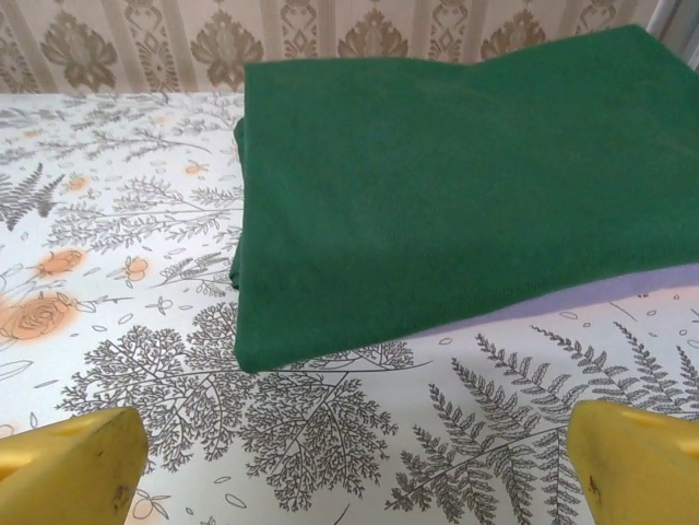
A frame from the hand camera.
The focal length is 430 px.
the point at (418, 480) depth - 16.1 cm
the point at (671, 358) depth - 19.9 cm
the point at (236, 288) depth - 21.1 cm
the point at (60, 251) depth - 24.6 cm
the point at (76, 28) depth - 39.0 cm
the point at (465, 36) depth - 40.8 cm
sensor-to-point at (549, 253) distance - 17.9 cm
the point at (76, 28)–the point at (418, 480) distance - 46.9 cm
